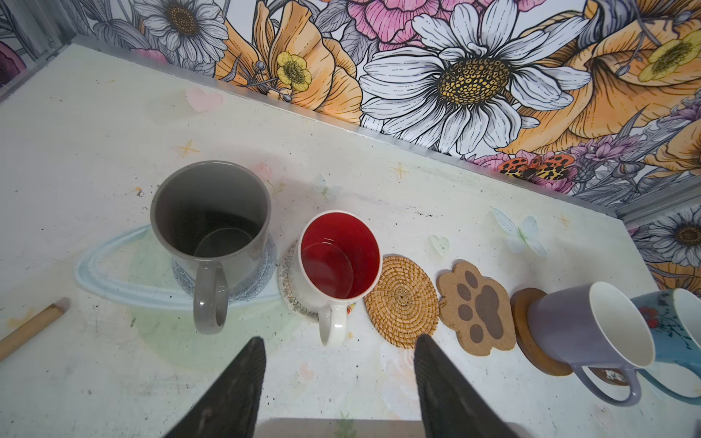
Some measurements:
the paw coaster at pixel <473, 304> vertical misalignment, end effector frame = 18 centimetres down
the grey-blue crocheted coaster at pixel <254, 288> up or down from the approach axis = Down
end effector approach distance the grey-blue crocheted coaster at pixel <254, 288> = 15 centimetres
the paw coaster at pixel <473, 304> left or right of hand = Right
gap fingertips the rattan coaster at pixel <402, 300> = 25 centimetres
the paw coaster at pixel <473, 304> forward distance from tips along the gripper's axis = 19 centimetres
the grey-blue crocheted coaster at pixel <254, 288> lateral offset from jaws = 9 centimetres to the left
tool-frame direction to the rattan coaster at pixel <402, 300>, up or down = Down
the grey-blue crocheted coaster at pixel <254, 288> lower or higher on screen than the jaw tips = Higher
